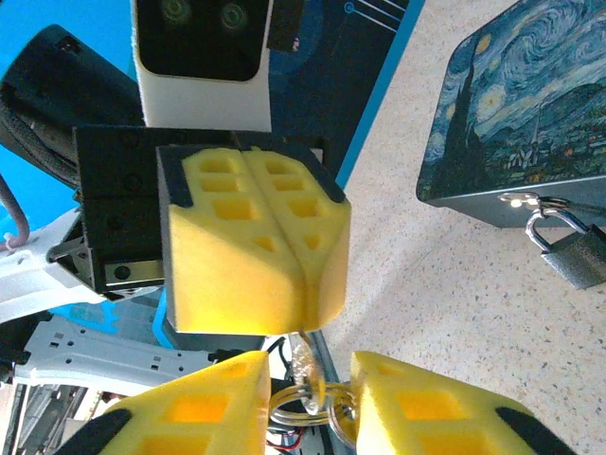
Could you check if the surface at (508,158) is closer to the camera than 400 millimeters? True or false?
True
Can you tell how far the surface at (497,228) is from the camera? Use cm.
Approx. 29.0 centimeters
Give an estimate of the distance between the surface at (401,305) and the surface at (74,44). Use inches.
Approx. 13.3 inches
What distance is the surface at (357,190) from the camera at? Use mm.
Approx. 592 millimeters
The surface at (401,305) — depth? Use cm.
Approx. 38.2 centimeters
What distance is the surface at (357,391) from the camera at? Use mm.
Approx. 83 millimeters
